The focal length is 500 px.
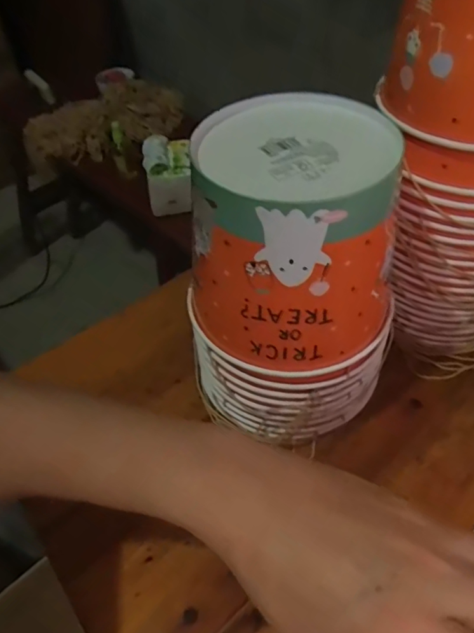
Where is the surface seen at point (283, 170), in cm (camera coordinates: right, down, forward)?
(2.9, -9.0, 30.8)

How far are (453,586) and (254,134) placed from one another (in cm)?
27.5

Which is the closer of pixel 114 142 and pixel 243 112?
pixel 243 112

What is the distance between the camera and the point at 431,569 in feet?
0.59

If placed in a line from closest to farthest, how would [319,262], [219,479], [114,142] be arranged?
[219,479], [319,262], [114,142]

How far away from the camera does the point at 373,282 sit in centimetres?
32.9

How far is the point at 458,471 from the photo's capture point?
39.0cm

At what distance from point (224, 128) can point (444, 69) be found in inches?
5.74

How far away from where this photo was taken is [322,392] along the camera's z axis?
374 mm

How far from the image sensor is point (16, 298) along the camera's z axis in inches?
59.40

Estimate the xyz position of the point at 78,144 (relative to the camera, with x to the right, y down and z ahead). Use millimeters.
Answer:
(-405, -440, 1276)

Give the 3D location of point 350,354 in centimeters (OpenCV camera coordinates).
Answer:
(8.2, 2.7, 36.0)

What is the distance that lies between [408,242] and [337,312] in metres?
0.13

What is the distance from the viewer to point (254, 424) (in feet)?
1.35

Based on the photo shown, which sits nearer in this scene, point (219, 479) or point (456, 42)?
point (219, 479)

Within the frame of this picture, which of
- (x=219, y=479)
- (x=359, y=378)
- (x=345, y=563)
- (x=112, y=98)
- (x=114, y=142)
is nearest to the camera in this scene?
(x=345, y=563)

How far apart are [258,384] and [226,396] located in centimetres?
4.2

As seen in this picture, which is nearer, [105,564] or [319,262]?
[319,262]

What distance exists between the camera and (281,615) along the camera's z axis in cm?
18.9

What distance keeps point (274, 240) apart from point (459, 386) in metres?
0.26

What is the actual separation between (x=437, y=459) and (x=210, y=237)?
25.6cm

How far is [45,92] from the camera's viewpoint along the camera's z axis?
1370 millimetres

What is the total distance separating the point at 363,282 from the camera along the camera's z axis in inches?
12.74
